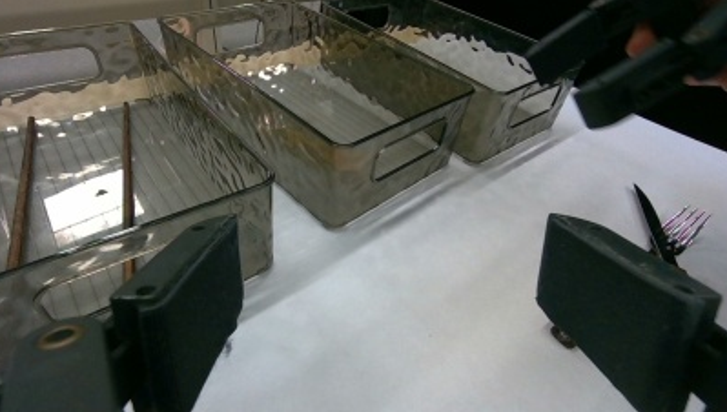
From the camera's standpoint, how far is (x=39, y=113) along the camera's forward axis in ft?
1.138

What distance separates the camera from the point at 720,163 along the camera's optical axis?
44.2 cm

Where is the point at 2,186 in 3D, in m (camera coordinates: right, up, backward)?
(-0.265, 0.014, -0.284)

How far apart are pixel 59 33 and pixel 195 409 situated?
1.056 ft

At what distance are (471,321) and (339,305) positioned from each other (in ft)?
0.274

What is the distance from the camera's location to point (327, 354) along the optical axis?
0.222 metres

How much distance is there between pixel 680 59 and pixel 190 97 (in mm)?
281

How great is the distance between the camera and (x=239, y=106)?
0.316 m

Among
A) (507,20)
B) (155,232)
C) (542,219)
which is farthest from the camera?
(507,20)

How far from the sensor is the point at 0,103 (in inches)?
12.86

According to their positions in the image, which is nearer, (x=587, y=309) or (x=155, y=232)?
(x=587, y=309)

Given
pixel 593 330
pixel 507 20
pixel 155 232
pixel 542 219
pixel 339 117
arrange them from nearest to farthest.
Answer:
1. pixel 593 330
2. pixel 155 232
3. pixel 542 219
4. pixel 339 117
5. pixel 507 20

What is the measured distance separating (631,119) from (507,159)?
0.743ft

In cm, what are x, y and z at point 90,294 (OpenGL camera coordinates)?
(-16.1, -5.2, -22.8)

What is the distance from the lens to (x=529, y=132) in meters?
0.415

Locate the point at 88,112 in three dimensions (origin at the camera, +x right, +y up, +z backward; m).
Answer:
(-0.260, 0.089, -0.367)

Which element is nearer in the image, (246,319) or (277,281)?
(246,319)

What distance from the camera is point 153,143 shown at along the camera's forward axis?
343mm

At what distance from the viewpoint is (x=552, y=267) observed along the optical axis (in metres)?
0.090

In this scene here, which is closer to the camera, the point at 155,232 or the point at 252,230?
the point at 155,232

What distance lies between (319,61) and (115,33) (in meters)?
0.208

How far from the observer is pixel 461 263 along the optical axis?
0.935 feet

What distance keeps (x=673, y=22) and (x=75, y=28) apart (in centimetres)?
42.2
